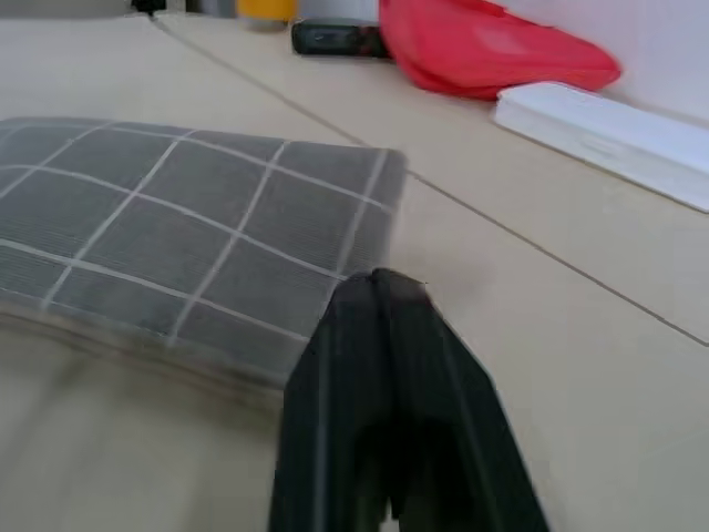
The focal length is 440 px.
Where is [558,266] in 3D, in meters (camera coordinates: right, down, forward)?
(0.098, 0.001, 0.202)

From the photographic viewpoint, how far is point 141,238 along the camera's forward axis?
0.140 metres

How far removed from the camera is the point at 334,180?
169 millimetres

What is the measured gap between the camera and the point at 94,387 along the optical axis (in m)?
0.127

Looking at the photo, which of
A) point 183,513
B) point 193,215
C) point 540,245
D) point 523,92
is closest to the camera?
point 183,513

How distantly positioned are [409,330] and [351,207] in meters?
0.099

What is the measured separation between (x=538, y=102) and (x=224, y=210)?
0.280 m

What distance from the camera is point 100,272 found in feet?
0.436

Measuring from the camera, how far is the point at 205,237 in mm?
144

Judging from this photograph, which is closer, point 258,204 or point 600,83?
point 258,204

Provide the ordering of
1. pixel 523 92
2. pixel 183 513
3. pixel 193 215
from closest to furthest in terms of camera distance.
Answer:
pixel 183 513
pixel 193 215
pixel 523 92

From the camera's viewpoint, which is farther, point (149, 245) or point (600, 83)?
point (600, 83)

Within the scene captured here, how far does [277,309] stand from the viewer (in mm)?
130

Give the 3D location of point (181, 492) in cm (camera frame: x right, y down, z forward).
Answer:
(-4.1, 5.6, 10.7)

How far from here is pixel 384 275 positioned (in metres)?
0.087

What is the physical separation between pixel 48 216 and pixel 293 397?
131 mm

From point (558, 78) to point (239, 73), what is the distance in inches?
12.49

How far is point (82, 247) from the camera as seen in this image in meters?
0.139

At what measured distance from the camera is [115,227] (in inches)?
5.67

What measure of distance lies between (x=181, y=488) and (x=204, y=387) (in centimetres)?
2.7

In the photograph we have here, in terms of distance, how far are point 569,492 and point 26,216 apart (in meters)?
0.183

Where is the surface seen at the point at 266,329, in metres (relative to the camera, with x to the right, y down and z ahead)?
(-0.024, 0.019, 0.126)

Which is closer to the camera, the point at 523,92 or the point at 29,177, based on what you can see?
the point at 29,177
